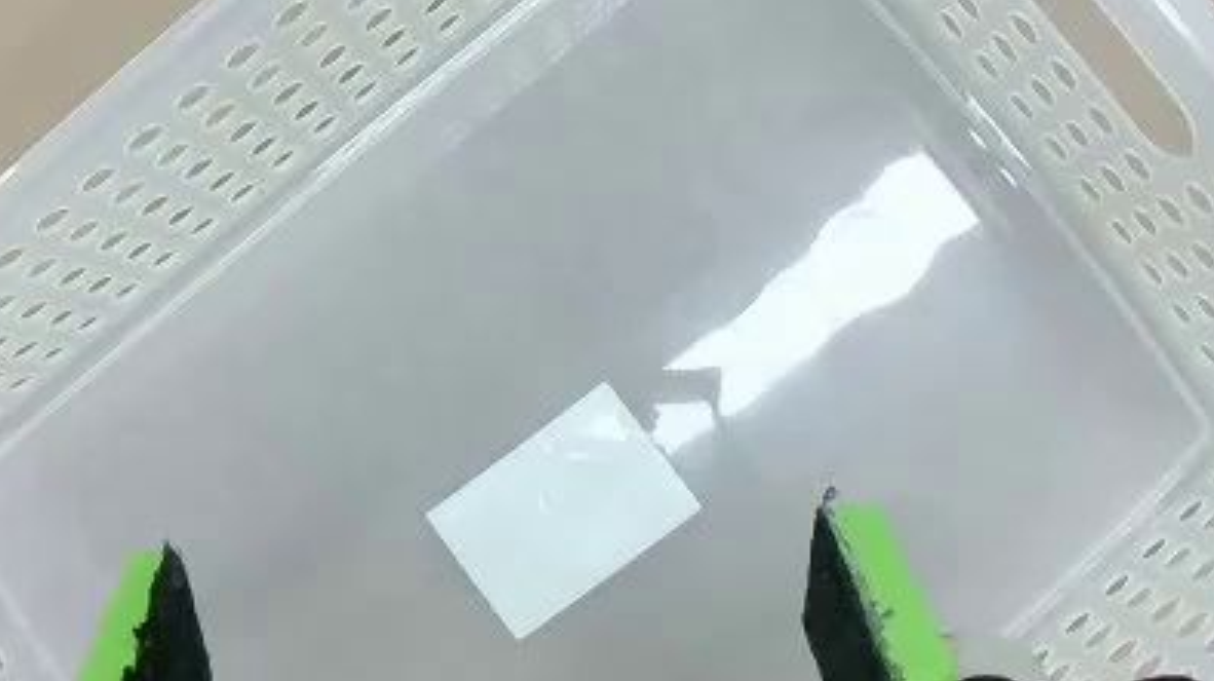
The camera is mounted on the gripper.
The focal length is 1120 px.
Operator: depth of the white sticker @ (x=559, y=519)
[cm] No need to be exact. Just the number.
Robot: 24
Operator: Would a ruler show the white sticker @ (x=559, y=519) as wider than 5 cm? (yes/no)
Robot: no
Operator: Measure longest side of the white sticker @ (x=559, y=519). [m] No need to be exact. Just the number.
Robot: 0.05
